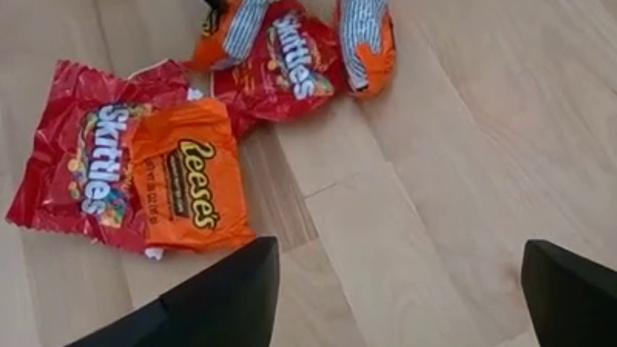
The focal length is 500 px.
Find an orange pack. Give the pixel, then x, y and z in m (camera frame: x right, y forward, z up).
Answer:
(232,25), at (-0.038, 0.255, 0.075)

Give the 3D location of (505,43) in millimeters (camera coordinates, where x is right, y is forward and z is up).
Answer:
(103, 250, 68)

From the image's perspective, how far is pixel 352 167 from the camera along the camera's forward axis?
24.4cm

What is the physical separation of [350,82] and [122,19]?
0.480 feet

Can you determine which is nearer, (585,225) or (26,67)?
(585,225)

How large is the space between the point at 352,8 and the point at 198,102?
90 millimetres

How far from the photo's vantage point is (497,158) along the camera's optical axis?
9.11 inches

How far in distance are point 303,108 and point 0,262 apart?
0.554ft

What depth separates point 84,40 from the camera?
29.9 cm

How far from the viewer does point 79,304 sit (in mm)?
248

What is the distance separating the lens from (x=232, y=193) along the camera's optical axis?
0.235 meters

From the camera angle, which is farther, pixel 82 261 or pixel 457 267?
pixel 82 261

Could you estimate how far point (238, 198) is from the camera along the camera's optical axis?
23.5cm

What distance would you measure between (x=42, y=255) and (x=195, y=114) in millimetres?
106

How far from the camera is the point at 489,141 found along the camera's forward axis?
23.5 cm

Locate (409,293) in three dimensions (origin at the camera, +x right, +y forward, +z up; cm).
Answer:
(4.6, 22.0, -5.4)

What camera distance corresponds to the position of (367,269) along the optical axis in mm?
227

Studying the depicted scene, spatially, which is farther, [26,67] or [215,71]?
[26,67]
